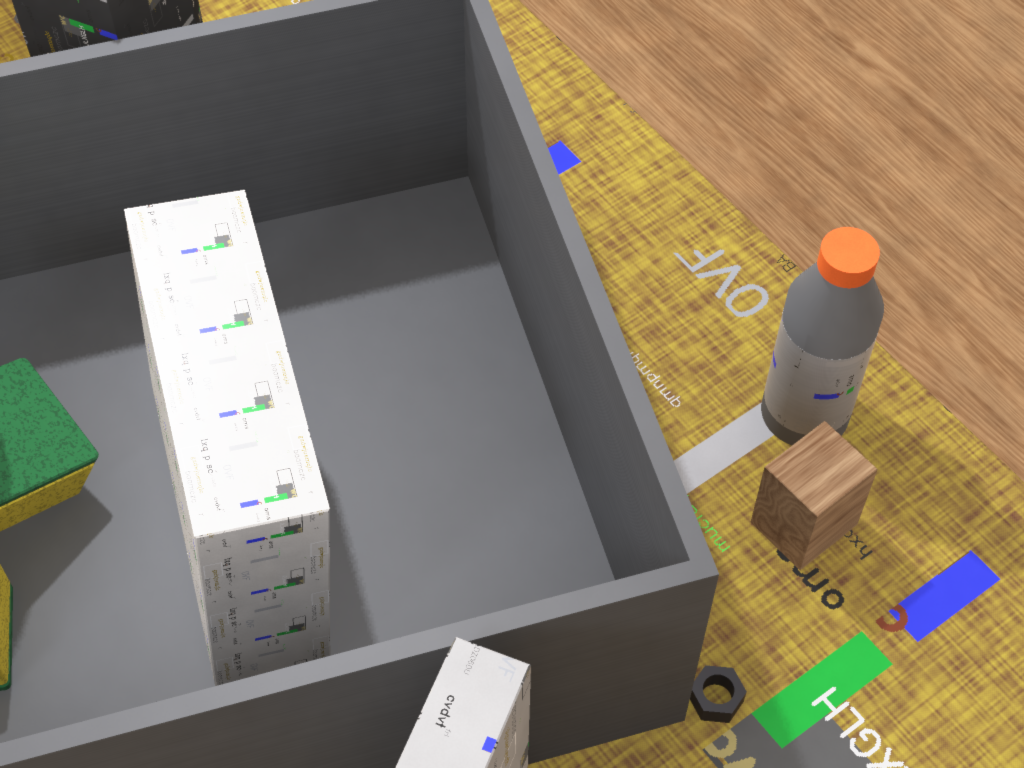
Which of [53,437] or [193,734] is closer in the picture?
[193,734]

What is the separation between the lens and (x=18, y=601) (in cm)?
91.9

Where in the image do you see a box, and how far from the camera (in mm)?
[233, 435], 788 mm

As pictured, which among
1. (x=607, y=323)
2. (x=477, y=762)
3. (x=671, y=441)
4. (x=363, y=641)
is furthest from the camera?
(x=671, y=441)

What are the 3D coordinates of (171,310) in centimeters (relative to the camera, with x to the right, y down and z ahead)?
(-16.7, -3.6, 82.6)

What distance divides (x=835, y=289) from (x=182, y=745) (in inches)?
15.73

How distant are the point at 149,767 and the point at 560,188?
0.350 meters

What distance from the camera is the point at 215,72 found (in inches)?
37.37

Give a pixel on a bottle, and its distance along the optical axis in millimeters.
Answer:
(825, 338), 888 millimeters

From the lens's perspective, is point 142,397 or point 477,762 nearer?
point 477,762

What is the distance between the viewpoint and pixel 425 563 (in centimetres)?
93.3

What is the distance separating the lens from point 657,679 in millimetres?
826

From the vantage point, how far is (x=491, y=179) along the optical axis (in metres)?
1.007

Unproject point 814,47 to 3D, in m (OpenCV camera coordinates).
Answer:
(0.412, -0.459, 2.290)

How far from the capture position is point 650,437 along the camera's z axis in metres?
0.783

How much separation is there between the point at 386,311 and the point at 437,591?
0.193 m

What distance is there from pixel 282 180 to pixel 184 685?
1.060 ft

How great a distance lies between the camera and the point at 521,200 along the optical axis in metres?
0.932

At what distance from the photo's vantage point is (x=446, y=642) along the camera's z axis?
2.380ft
